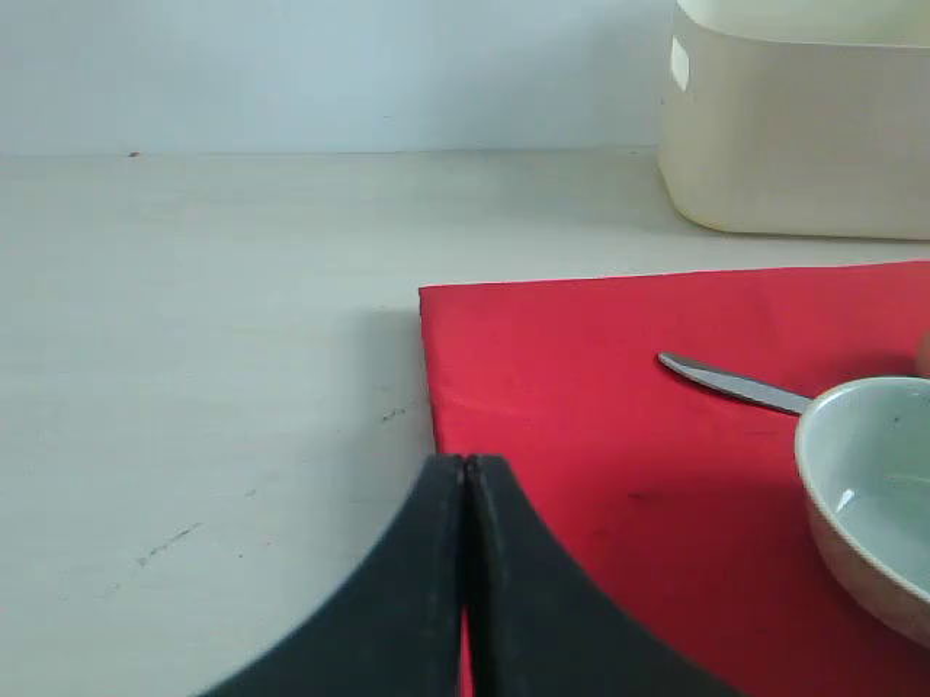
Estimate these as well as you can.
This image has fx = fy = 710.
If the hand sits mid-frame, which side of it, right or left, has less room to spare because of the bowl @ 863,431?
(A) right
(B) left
(A)
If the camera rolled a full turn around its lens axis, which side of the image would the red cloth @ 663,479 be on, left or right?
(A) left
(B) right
(B)
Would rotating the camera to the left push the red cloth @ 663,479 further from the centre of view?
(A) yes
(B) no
(A)
